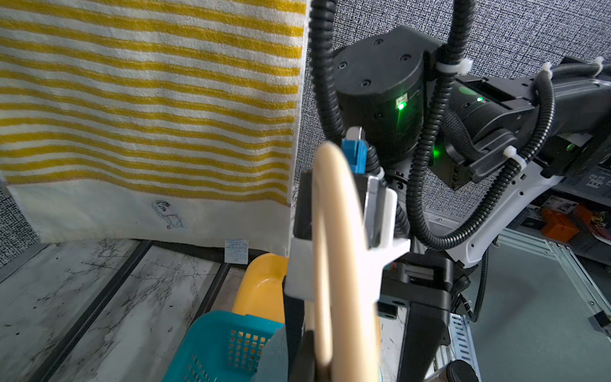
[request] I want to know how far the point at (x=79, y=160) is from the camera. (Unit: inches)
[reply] Close to 12.0 in.
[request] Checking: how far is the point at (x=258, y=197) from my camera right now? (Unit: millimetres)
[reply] Maybe 350 mm.
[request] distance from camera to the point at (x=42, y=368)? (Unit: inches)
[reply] 14.0 in from the camera.
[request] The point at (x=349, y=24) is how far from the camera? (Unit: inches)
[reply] Approximately 23.1 in.
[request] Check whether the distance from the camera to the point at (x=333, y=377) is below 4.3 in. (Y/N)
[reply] Y
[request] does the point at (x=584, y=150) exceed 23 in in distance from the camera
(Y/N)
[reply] N
